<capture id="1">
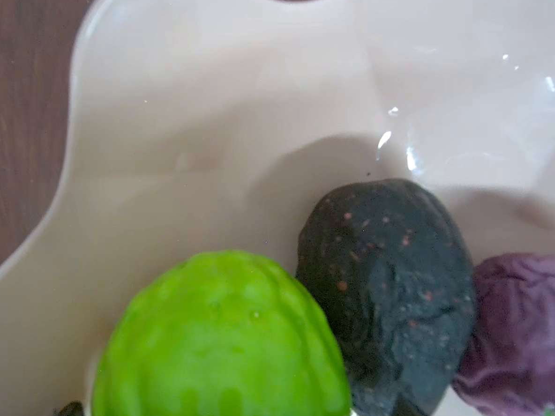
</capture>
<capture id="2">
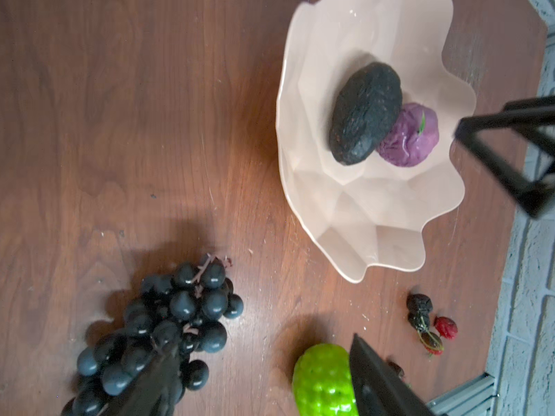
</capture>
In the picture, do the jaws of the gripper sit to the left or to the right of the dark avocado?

Left.

